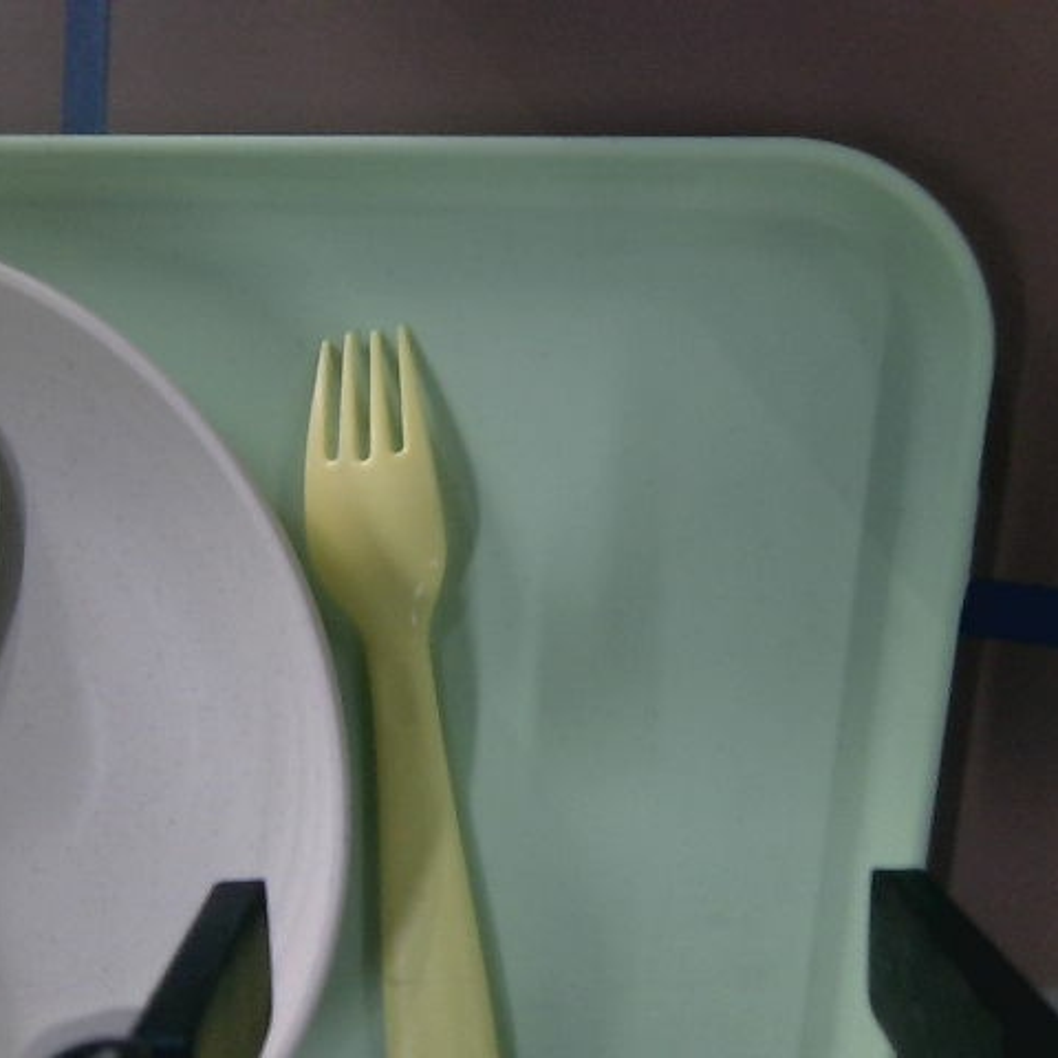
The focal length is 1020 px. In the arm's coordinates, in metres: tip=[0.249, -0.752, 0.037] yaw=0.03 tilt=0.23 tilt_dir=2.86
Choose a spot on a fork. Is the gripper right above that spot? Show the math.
Fork: at (378, 545)
Going straight down, the gripper lands at: (588, 840)
Gap right in the image ≈ -0.035 m
Gap up in the image ≈ 0.055 m
Image right, in the arm's axes = (cos(yaw), sin(yaw)) = (cos(0.03), sin(0.03)) = (1.000, 0.030)
Image up, in the arm's axes = (-sin(yaw), cos(yaw)) = (-0.030, 1.000)
Move = gap right · image right + gap up · image up = -0.035 · (1.000, 0.030) + 0.055 · (-0.030, 1.000) = (-0.037, 0.054) m
Target = tip + move = (0.249, -0.752) + (-0.037, 0.054) = (0.212, -0.698) m
Length of the move = √((-0.037)² + 0.054²) = 0.065 m
Lined up (within 0.02 m)? 0.065 ≥ 0.02, so no
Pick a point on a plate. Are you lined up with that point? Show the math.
Plate: at (153, 743)
Going straight down, the gripper lands at: (588, 840)
Gap right in the image ≈ -0.084 m
Gap up in the image ≈ 0.018 m
Image right, in the arm's axes = (cos(yaw), sin(yaw)) = (cos(0.03), sin(0.03)) = (1.000, 0.030)
Image up, in the arm's axes = (-sin(yaw), cos(yaw)) = (-0.030, 1.000)
Move = gap right · image right + gap up · image up = -0.084 · (1.000, 0.030) + 0.018 · (-0.030, 1.000) = (-0.085, 0.015) m
Target = tip + move = (0.249, -0.752) + (-0.085, 0.015) = (0.164, -0.737) m
Length of the move = √((-0.085)² + 0.015²) = 0.086 m
Lined up (within 0.02 m)? 0.086 ≥ 0.02, so no
